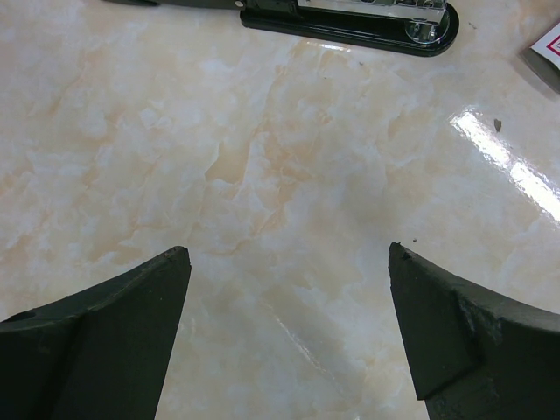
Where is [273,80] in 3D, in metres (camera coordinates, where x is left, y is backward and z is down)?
(0.008, -0.254, -0.097)

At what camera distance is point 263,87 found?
25.5cm

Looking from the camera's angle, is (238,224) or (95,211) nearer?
(238,224)

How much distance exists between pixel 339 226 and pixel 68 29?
285 millimetres

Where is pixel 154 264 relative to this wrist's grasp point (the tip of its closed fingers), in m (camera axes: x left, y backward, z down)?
(0.046, 0.030, 0.000)

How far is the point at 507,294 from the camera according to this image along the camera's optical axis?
0.717ft

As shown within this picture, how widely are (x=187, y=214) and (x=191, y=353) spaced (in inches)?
4.21

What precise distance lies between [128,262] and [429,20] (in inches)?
10.94

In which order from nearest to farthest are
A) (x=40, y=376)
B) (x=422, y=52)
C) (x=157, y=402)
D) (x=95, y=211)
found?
(x=40, y=376), (x=157, y=402), (x=422, y=52), (x=95, y=211)

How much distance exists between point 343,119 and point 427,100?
5.8 centimetres

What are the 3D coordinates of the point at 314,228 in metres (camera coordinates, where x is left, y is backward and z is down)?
(-0.021, -0.245, 0.013)

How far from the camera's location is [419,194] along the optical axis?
0.231m

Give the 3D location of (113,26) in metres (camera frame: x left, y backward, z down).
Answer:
(0.143, -0.283, -0.154)

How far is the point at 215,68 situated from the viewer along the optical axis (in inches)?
10.37

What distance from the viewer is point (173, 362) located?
0.264 metres

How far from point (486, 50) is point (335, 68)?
0.100 m

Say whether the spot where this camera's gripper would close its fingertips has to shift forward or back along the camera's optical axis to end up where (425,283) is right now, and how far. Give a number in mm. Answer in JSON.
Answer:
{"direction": "back", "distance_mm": 44}

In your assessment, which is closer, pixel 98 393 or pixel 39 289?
pixel 98 393

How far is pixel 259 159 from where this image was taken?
254 millimetres

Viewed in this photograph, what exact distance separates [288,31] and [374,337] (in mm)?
228

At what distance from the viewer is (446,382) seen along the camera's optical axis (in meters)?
0.092

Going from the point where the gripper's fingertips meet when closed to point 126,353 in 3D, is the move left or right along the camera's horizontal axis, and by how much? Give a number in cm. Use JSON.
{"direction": "left", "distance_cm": 4.5}

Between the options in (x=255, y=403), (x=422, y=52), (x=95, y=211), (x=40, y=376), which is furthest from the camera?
(x=95, y=211)

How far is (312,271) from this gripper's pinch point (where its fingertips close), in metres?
0.100

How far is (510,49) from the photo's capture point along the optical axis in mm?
223

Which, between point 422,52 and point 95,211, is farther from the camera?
point 95,211

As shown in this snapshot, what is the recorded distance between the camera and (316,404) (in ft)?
0.791
